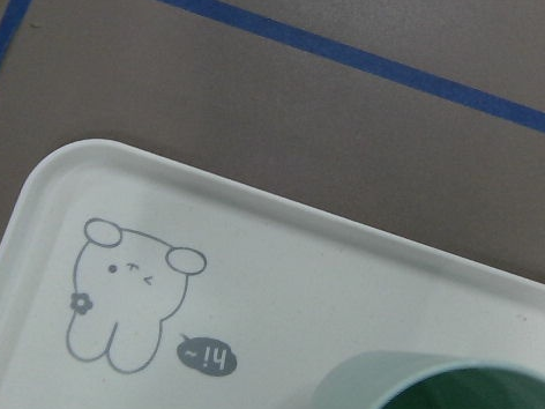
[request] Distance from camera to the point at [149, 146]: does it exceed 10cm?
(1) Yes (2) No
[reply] 1
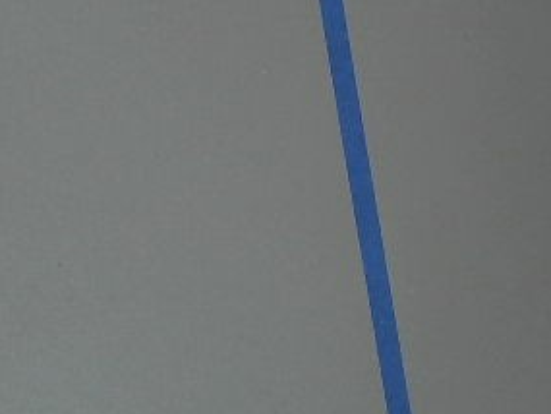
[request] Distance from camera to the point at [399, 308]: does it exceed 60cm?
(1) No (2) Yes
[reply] 1
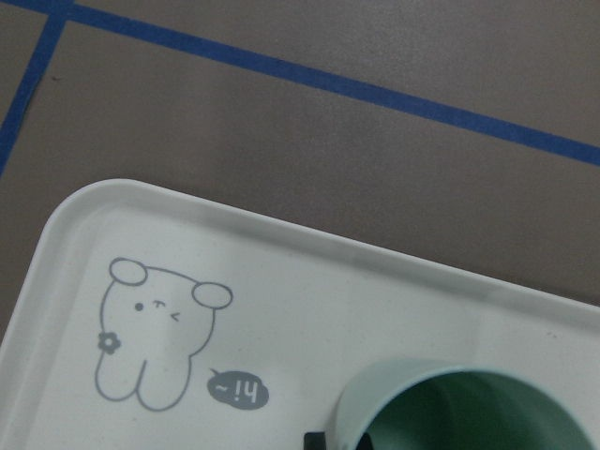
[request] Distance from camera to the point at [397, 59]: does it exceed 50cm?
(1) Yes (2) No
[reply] 2
